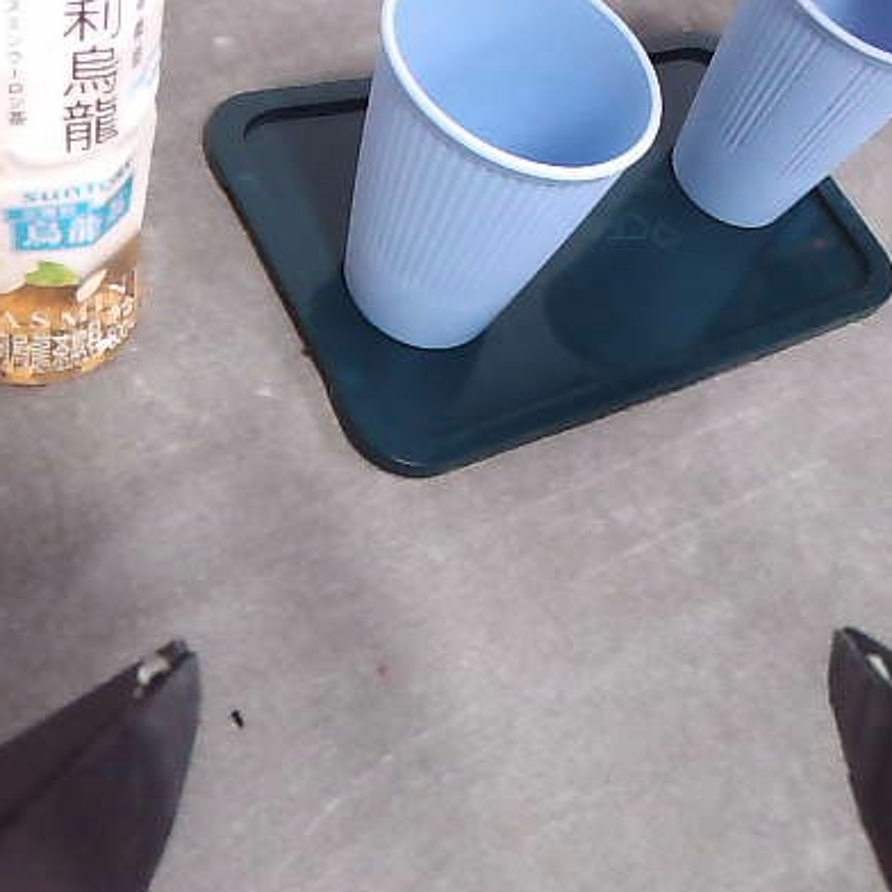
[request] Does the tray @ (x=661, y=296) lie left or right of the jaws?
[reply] right
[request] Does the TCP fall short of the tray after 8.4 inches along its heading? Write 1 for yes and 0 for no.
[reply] 1
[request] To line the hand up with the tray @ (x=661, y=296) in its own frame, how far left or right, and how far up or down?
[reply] right: 2.2 inches, down: 1.1 inches
